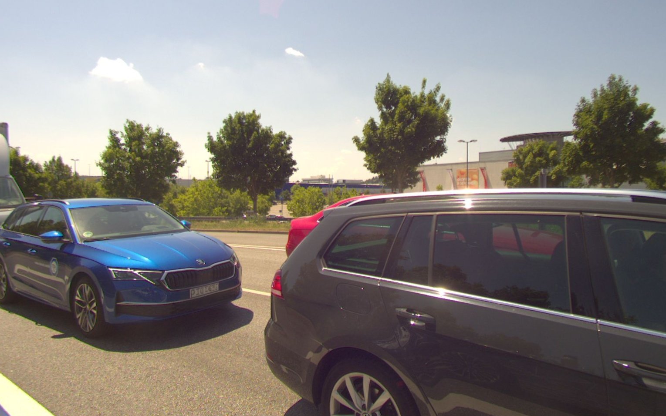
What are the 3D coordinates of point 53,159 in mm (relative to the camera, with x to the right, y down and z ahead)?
(-35691, -5948, 55071)

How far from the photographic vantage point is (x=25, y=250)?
5555 millimetres

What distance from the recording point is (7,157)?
10.1m

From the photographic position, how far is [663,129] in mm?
23699

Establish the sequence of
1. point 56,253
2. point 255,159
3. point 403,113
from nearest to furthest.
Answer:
point 56,253 → point 403,113 → point 255,159

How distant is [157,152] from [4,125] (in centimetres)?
2781

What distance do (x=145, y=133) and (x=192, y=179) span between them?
19.4 m

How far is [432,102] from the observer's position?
2501 cm

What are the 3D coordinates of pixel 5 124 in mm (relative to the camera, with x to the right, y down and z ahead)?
(-8107, -2007, 10643)

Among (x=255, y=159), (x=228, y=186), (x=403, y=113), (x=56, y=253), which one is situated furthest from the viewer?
(x=228, y=186)

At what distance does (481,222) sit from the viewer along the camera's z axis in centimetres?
214

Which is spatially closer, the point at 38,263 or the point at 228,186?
the point at 38,263

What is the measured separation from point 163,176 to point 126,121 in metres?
6.60

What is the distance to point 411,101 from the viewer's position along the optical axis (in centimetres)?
2390

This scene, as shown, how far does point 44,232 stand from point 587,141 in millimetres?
26595

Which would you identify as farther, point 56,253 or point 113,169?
point 113,169

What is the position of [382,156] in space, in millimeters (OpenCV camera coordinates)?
(2727, -2800, 24100)

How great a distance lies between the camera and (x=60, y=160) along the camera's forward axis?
181 ft

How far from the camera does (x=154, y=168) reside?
38.8 metres

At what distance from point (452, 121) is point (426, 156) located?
292 cm

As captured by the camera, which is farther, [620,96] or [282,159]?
[282,159]

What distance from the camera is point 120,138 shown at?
3820 centimetres

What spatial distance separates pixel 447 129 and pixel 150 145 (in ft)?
83.4
